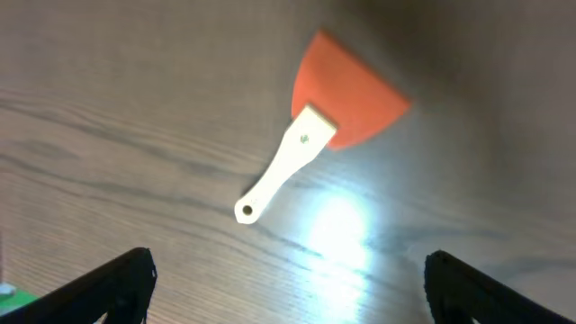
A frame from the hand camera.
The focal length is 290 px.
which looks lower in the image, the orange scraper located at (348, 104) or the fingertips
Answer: the fingertips
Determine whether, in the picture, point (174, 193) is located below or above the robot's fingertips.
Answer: above
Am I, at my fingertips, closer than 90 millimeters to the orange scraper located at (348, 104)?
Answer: no
